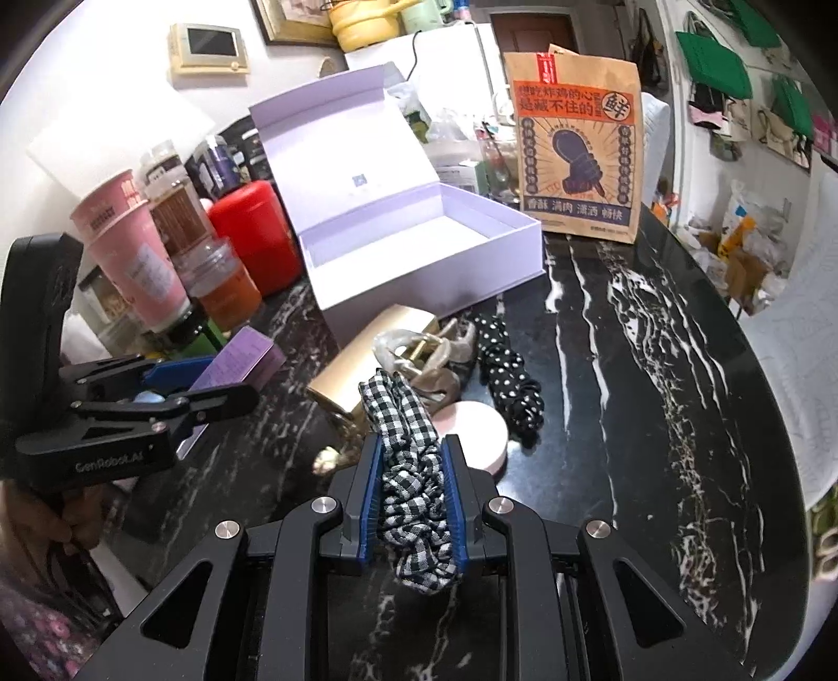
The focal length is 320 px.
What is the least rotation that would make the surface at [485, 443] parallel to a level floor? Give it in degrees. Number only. 1
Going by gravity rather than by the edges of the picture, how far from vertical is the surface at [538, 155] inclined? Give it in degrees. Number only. 3
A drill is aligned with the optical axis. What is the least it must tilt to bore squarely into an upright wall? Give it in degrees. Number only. 41
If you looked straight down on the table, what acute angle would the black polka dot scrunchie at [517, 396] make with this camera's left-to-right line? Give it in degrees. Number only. 82
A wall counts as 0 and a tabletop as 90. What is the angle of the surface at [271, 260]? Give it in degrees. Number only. 1
